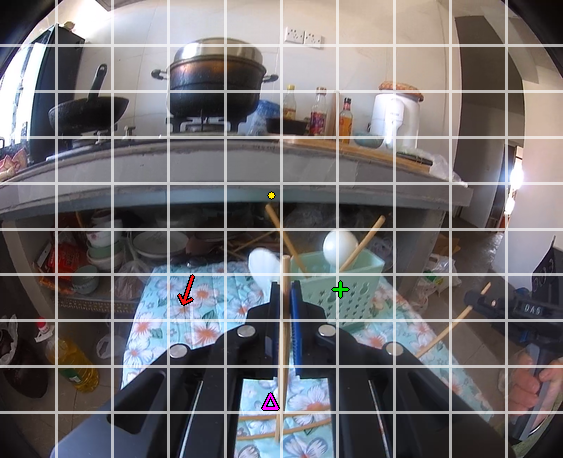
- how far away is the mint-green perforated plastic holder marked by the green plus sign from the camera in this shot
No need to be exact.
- The mint-green perforated plastic holder marked by the green plus sign has a depth from the camera of 29 cm.
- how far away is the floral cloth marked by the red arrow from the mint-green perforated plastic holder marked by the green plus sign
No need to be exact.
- The actual distance between the mint-green perforated plastic holder marked by the green plus sign and the floral cloth marked by the red arrow is close to 28 cm.
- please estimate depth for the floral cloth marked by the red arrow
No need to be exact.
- The floral cloth marked by the red arrow lies at roughly 37 cm from the camera.
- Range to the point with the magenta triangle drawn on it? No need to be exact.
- In camera coordinates, the point with the magenta triangle drawn on it has a depth of 23 cm.
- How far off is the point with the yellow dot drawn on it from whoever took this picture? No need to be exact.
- The depth of the point with the yellow dot drawn on it is 43 cm.
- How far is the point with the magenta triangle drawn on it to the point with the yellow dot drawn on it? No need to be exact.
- In the real scene, the point with the magenta triangle drawn on it and the point with the yellow dot drawn on it are separated by 37 cm, point to point.
